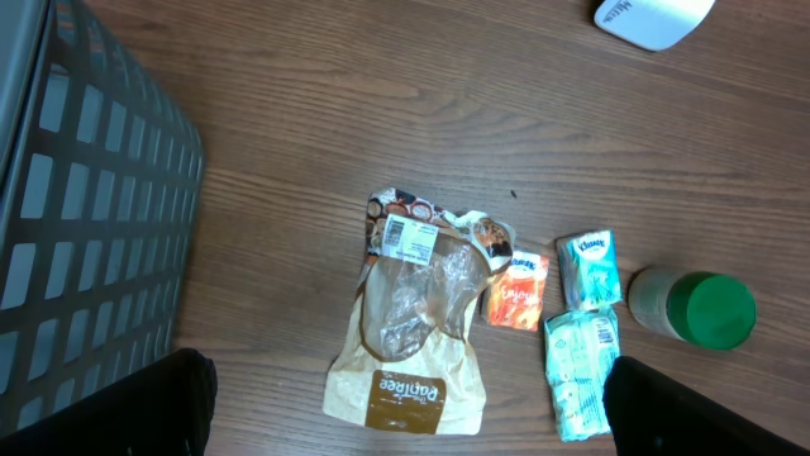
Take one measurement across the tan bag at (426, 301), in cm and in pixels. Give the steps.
Physical size ≈ 21.0 cm
Edge pixels: (397, 429), (448, 212)
Size in pixels = √((448 - 397)² + (429 - 212)²) = 223 px
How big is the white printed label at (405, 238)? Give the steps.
Physical size ≈ 4.8 cm
Edge pixels: (383, 233), (433, 246)
Size in pixels = √((433 - 383)² + (246 - 233)²) = 52 px
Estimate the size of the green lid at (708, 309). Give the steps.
Physical size ≈ 7.1 cm
Edge pixels: (669, 302), (754, 319)
Size in pixels = √((754 - 669)² + (319 - 302)²) = 87 px
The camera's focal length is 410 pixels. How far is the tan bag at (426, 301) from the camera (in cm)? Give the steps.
Distance = focal length × physical size / size in pixels = 410 × 21.0 / 223 = 38.6 cm
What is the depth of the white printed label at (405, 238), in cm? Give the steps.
Distance = focal length × physical size / size in pixels = 410 × 4.8 / 52 = 37.8 cm
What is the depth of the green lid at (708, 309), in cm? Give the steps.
Distance = focal length × physical size / size in pixels = 410 × 7.1 / 87 = 33.5 cm
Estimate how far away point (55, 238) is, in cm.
18.5
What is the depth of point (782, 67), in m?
0.453
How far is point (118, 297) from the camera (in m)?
0.258
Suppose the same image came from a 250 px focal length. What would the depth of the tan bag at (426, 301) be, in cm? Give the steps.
Distance = focal length × physical size / size in pixels = 250 × 21.0 / 223 = 23.5 cm
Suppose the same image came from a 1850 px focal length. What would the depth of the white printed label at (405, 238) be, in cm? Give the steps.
Distance = focal length × physical size / size in pixels = 1850 × 4.8 / 52 = 170.8 cm
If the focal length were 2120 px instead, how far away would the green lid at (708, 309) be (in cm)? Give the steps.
Distance = focal length × physical size / size in pixels = 2120 × 7.1 / 87 = 173.0 cm
